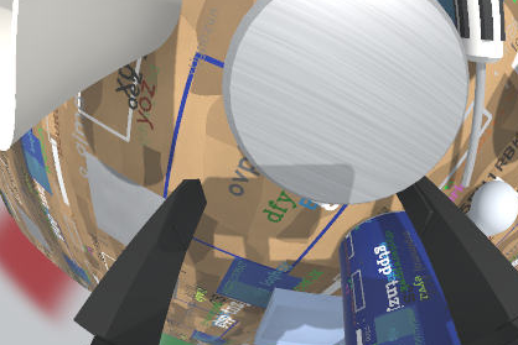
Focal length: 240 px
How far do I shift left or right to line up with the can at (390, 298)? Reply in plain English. Close to 3.8 cm to the right.
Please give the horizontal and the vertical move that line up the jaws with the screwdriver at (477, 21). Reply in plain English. Needs 6.8 cm to the right and 7.9 cm up to point at the screwdriver at (477, 21).
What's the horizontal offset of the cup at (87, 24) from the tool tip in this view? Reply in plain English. Roughly 5.2 cm to the left.
